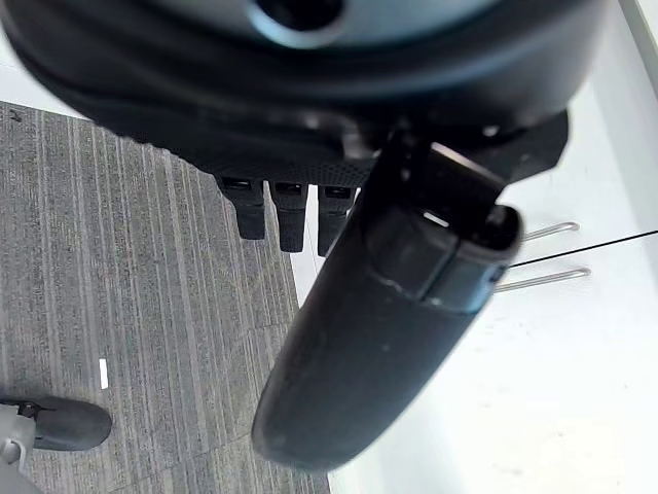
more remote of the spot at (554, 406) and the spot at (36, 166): The spot at (36, 166).
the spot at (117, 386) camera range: 53.5 centimeters.
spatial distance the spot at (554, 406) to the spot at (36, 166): 90.2 centimeters.
